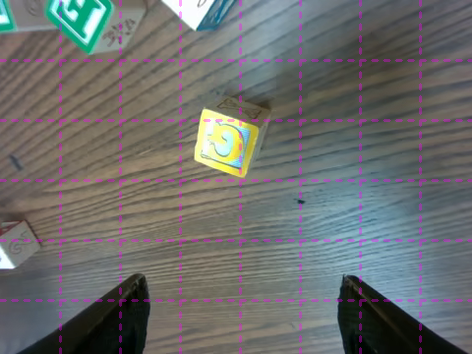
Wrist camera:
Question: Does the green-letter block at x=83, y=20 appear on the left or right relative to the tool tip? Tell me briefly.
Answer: Easy: left.

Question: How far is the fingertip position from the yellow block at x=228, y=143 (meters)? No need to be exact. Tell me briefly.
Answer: roughly 0.08 meters

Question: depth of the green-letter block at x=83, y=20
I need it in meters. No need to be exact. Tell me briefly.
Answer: It's roughly 0.15 meters from the lens.

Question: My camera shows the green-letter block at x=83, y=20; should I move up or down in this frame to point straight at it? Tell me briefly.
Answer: The answer is up.

